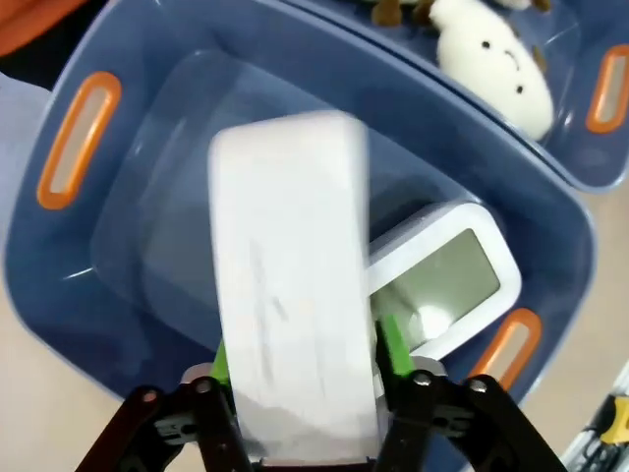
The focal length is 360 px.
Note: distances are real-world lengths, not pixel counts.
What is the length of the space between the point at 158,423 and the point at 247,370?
0.106 feet

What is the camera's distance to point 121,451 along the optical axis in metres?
0.071

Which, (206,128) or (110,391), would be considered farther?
(206,128)

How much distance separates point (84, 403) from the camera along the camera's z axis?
250 millimetres

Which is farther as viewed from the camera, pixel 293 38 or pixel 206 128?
pixel 206 128

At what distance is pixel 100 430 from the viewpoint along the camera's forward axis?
25.4 centimetres

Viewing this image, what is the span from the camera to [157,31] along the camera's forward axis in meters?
0.166

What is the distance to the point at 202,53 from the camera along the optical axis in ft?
0.675

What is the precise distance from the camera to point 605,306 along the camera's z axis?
0.807 feet

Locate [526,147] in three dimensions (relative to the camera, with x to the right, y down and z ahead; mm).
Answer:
(94, -42, 135)

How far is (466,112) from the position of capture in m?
0.133

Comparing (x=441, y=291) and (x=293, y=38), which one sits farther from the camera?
(x=441, y=291)

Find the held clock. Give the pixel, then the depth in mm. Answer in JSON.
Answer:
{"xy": [290, 296], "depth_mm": 103}

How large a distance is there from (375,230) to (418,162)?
0.052 metres

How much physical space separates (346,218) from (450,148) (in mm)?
110

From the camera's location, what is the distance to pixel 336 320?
103 millimetres

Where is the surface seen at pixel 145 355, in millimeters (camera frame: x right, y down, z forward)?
(-100, 68, 189)

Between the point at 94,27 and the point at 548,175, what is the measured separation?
0.225m
